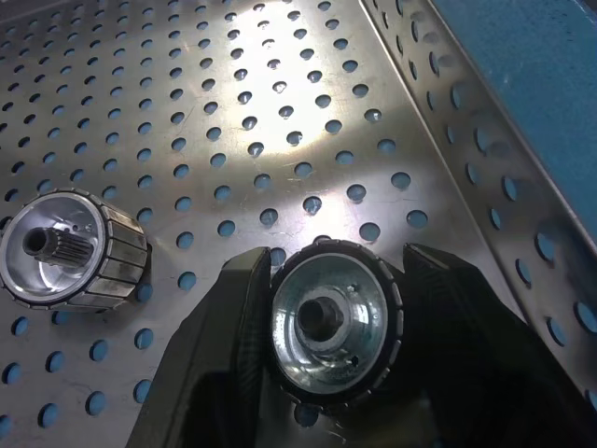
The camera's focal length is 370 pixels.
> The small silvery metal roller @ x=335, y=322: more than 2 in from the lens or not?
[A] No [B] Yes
[B]
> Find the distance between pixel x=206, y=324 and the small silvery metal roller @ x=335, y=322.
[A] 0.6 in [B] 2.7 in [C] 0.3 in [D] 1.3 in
[D]
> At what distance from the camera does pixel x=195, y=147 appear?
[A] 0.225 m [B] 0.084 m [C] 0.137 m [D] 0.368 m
[C]
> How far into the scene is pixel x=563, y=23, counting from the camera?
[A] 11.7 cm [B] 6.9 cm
[A]
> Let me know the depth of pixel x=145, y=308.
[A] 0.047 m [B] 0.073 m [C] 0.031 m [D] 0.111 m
[D]
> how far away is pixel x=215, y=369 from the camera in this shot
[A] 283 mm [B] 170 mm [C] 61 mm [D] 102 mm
[C]
